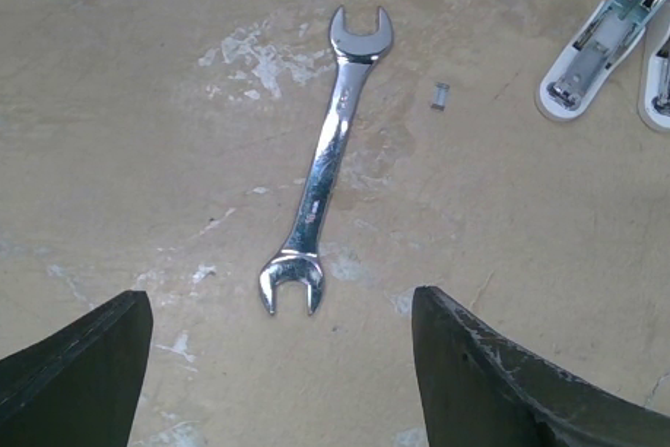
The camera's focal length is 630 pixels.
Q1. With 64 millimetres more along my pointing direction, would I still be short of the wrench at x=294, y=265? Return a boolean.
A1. True

